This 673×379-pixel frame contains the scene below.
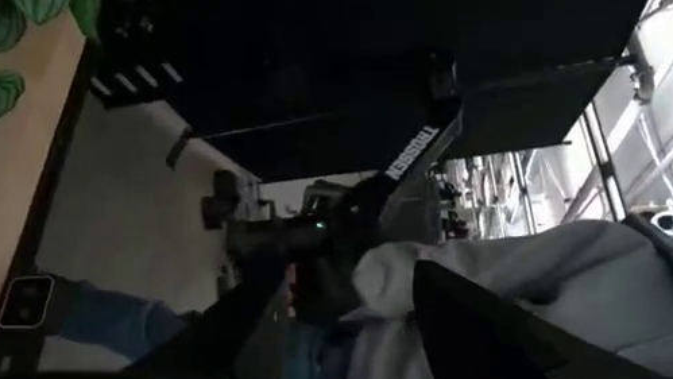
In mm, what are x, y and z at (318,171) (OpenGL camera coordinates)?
(-104, 98, -2481)

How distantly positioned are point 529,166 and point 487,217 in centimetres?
62.7

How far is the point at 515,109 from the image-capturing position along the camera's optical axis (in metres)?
1.823

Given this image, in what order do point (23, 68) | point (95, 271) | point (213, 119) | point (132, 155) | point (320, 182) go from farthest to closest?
point (320, 182), point (213, 119), point (132, 155), point (95, 271), point (23, 68)

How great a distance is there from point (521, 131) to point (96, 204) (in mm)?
1769

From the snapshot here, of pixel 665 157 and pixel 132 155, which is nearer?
pixel 132 155

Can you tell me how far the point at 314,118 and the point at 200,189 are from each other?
64.3cm

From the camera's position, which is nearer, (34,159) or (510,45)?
(34,159)

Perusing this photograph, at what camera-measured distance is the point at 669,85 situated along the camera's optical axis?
319.4 centimetres

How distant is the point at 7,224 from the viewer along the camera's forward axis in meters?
0.362

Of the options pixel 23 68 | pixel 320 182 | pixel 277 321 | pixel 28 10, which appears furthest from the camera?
pixel 320 182

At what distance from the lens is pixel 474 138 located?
6.824 feet

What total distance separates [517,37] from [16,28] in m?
1.360

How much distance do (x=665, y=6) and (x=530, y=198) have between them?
179.6 centimetres

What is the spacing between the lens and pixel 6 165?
1.205ft

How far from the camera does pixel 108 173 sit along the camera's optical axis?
1431 millimetres

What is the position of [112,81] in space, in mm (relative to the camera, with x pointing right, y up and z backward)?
(-372, 179, -704)

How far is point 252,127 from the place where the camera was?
2.005 meters

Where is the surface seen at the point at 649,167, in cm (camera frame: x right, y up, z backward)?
(231.9, 15.8, -337.3)

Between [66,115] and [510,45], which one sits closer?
[66,115]

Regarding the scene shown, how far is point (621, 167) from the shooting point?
11.403 feet

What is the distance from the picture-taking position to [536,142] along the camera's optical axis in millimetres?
2160

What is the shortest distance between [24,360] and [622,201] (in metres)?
3.702
